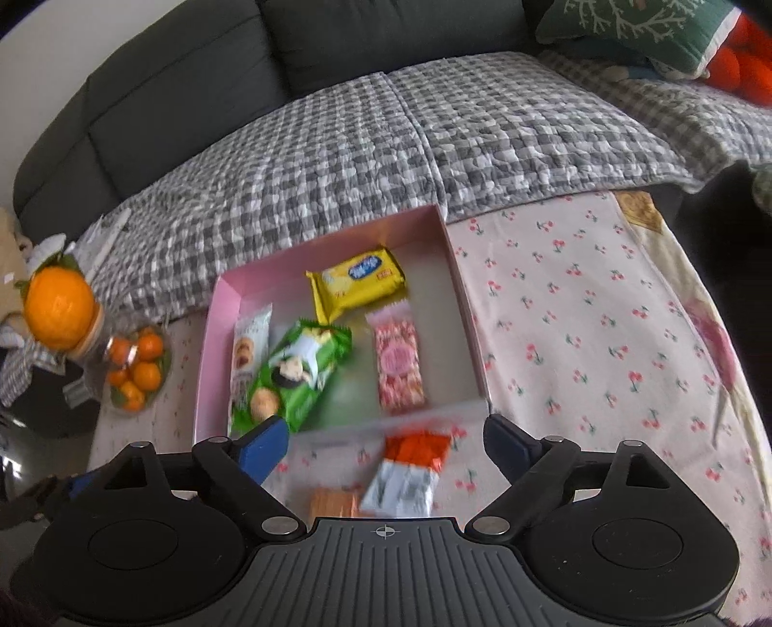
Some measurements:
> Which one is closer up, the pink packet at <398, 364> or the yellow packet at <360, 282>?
the pink packet
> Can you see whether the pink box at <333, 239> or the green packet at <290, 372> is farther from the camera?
the pink box
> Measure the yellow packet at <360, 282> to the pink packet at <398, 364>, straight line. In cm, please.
~9.1 cm
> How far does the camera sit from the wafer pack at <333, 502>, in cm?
~23.5 cm
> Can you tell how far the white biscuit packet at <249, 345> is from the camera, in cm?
~32.4 cm
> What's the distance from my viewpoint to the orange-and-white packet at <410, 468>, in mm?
~241 mm
